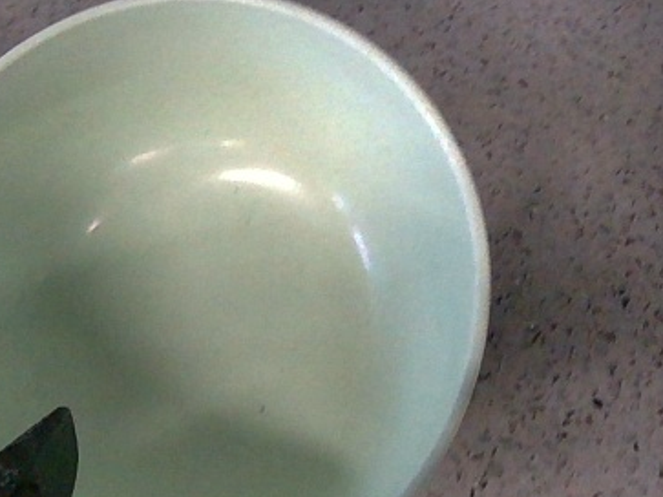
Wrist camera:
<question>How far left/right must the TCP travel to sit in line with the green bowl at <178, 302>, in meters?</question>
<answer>Estimate: 0.041 meters left.</answer>
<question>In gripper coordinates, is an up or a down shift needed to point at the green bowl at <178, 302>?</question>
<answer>It's down in the gripper's frame.</answer>
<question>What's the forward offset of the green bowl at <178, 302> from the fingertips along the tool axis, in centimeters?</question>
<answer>Roughly 9.2 centimeters.</answer>
